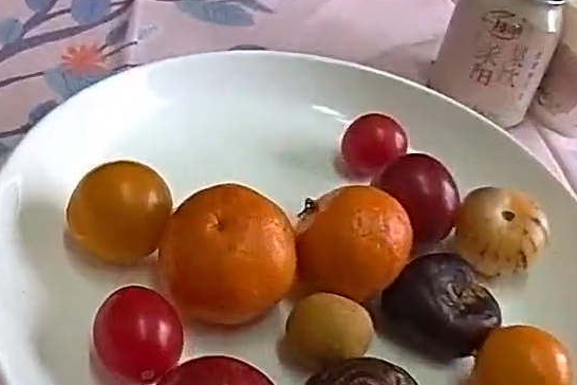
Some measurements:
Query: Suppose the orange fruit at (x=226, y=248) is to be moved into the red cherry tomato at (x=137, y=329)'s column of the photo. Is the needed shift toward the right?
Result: No.
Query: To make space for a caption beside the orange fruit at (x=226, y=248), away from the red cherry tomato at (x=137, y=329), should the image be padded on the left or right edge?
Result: Right.
